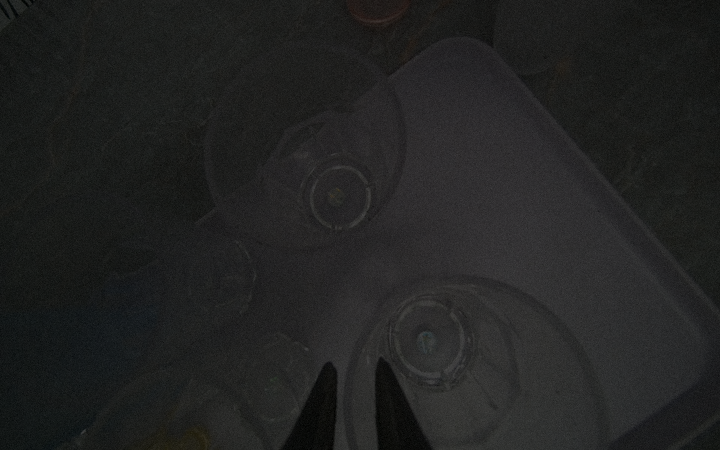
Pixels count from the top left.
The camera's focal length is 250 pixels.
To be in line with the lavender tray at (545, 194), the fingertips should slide 12.9 cm to the right.
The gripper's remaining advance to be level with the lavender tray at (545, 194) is 10.1 cm.
